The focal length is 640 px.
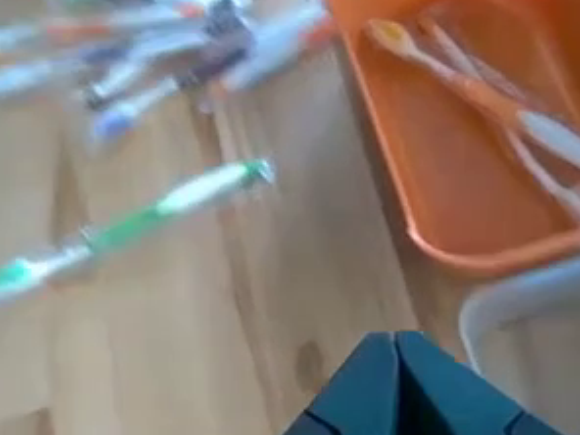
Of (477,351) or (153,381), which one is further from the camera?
(153,381)

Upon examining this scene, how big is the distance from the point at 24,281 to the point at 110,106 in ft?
0.419

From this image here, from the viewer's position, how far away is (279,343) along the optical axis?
36.7 centimetres

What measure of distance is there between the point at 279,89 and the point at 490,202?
6.23 inches

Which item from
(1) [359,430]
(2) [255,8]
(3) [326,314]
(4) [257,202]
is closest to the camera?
(1) [359,430]

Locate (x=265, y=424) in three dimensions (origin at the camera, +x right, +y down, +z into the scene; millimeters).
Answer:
(-13, 116, 353)

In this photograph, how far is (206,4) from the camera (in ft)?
1.453

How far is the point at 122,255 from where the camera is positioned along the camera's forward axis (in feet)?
1.336

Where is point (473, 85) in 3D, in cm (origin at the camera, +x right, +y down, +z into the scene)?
(10.8, -7.8, 37.0)

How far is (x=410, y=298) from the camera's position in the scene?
0.360 metres

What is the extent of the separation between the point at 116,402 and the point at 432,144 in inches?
9.48

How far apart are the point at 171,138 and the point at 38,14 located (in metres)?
0.152

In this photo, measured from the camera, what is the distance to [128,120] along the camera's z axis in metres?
0.437

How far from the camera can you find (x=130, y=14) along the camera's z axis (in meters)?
0.458

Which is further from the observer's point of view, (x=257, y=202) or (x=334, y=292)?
(x=257, y=202)

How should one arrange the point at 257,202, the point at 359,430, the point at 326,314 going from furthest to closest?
the point at 257,202, the point at 326,314, the point at 359,430

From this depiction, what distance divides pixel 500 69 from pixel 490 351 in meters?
0.174

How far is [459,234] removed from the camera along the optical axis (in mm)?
359

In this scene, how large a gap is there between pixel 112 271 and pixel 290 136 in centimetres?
14.0

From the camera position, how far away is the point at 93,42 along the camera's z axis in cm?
46.0

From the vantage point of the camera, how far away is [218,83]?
1.414ft

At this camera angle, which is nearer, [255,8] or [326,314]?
[326,314]

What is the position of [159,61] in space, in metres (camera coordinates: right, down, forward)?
(-0.087, -0.105, 0.445)
